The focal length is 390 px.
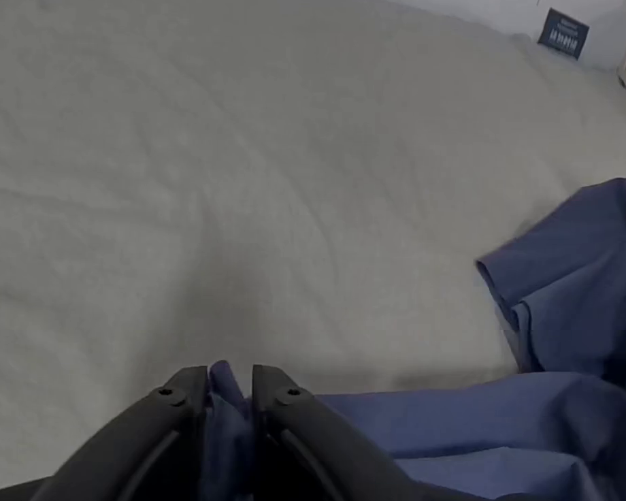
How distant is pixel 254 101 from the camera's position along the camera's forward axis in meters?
0.367

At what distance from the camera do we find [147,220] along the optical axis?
0.830 feet

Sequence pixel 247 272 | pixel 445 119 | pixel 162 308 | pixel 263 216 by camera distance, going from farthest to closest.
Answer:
pixel 445 119, pixel 263 216, pixel 247 272, pixel 162 308

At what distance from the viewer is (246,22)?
1.648 feet

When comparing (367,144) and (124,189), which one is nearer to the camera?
(124,189)

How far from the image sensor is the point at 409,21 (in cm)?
69.0

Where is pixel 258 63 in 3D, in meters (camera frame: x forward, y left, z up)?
(0.420, 0.058, 0.221)

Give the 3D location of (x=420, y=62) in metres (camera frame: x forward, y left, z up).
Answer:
(0.536, -0.176, 0.275)

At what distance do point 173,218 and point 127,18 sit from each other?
40.1cm

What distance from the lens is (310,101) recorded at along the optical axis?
0.390 m

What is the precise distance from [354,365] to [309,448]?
0.532 feet

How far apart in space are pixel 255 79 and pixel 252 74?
1.1 centimetres

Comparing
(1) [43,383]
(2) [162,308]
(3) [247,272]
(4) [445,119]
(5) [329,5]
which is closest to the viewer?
(1) [43,383]

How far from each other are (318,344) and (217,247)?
0.303 feet

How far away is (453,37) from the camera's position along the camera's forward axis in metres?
0.691

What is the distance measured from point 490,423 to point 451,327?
0.094m

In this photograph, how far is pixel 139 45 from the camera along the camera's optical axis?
15.69 inches

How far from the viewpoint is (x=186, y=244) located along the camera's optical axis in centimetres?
25.0

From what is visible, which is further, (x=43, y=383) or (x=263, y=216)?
(x=263, y=216)

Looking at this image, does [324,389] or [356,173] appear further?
[356,173]

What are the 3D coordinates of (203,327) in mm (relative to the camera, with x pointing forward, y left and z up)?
(221, 63, -46)

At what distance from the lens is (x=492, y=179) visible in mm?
384
